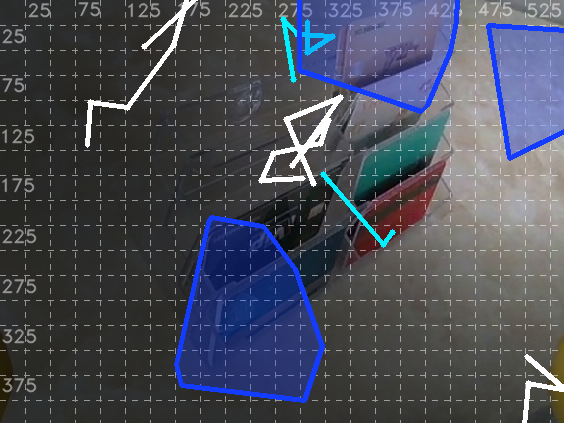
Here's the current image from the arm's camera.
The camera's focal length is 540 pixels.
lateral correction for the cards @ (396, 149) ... right
